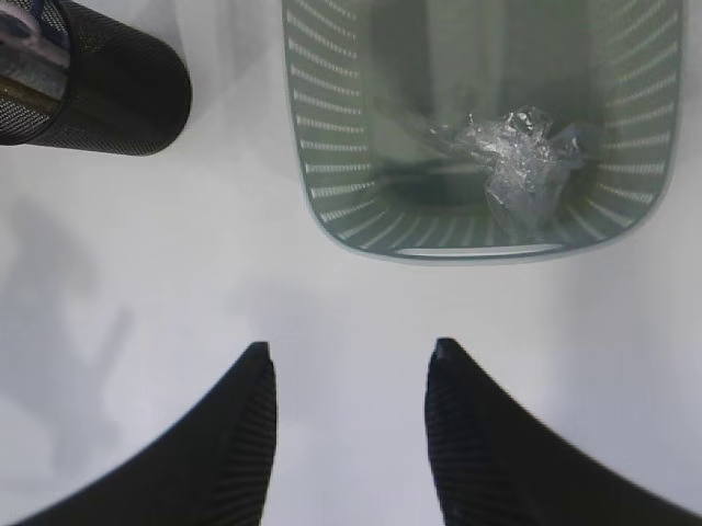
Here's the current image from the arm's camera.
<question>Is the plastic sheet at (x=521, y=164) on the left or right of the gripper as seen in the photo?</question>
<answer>right</answer>
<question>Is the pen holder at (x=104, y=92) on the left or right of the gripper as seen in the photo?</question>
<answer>left</answer>
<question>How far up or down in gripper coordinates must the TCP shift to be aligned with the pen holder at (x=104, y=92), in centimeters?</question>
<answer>2.7 up</answer>
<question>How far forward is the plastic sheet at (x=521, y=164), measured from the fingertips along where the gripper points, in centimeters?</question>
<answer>14.2</answer>
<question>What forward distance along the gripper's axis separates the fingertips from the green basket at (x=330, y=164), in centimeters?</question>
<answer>16.2</answer>
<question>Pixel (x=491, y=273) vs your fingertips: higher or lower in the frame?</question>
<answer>higher</answer>
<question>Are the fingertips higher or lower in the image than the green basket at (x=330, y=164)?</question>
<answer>lower</answer>
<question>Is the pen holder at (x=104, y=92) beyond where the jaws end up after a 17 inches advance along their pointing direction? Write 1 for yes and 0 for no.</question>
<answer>0</answer>
